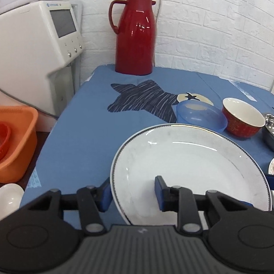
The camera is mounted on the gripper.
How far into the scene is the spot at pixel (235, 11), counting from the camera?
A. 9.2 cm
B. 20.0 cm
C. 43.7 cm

C. 43.7 cm

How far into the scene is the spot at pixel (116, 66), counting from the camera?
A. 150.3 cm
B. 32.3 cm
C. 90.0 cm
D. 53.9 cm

D. 53.9 cm

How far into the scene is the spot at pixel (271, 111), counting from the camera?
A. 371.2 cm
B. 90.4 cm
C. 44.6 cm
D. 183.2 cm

C. 44.6 cm

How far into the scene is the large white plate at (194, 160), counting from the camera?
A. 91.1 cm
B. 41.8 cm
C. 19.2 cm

C. 19.2 cm

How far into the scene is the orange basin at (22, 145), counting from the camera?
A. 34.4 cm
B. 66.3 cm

A. 34.4 cm

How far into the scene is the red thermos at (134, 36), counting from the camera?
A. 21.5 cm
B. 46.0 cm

B. 46.0 cm

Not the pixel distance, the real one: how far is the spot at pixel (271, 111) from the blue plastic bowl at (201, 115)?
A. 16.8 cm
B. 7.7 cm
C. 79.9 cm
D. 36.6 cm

D. 36.6 cm

